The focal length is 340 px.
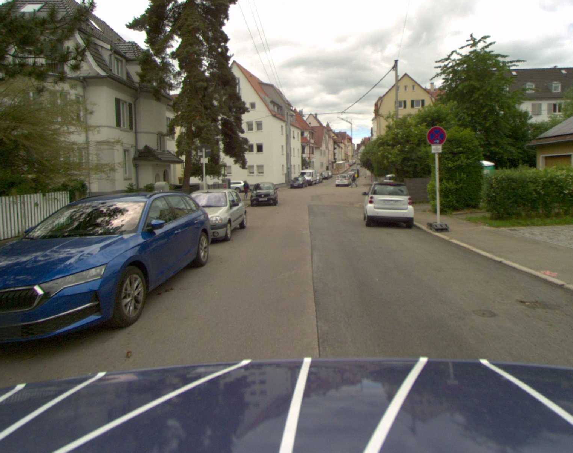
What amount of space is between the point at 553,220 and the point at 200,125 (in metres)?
18.3

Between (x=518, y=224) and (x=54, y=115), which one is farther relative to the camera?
(x=518, y=224)

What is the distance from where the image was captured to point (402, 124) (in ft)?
64.3

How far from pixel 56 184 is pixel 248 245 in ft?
15.0

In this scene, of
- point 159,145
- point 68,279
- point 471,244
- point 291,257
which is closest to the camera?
point 68,279

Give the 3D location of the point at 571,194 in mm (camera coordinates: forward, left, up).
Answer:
(10552, -9305, 1035)

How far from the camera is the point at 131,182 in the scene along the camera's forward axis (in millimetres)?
23611

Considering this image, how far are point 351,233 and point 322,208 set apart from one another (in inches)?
309

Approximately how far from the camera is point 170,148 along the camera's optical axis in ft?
97.8

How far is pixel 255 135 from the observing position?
43965 millimetres

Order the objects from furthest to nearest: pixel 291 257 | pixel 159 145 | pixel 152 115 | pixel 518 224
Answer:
1. pixel 159 145
2. pixel 152 115
3. pixel 518 224
4. pixel 291 257

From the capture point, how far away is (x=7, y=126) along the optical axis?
723cm

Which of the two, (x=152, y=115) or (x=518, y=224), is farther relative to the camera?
(x=152, y=115)

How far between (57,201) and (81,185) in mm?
983

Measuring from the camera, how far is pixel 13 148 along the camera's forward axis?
7.43 metres

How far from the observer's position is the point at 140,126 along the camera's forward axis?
23792 mm

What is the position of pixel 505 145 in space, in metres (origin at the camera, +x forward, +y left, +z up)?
(24.31, -16.55, 6.06)

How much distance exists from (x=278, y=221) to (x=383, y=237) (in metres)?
5.75

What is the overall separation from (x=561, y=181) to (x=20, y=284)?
44.7ft

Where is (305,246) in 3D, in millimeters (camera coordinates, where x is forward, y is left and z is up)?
(8837, -512, -473)

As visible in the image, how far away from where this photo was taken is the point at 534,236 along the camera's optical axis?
8813mm

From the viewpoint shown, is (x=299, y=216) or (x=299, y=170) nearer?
(x=299, y=216)

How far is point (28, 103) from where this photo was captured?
7.28m
